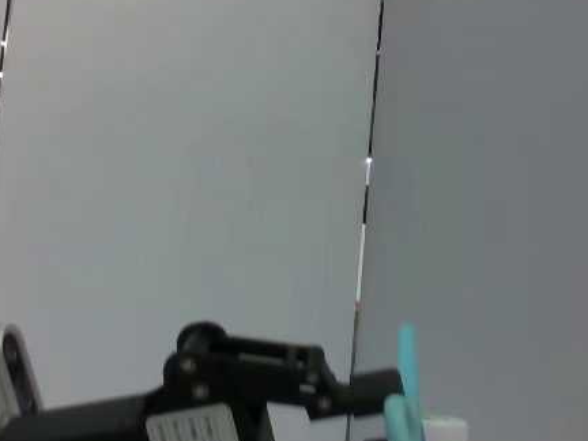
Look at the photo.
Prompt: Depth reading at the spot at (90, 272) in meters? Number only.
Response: 0.801

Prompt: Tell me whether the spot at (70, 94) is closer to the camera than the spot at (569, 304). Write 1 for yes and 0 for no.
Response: 0

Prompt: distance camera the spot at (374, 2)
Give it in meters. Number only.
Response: 0.949

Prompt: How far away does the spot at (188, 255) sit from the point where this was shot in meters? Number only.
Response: 0.844

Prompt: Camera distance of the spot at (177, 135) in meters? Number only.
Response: 0.842

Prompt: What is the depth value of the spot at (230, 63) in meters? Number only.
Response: 0.870

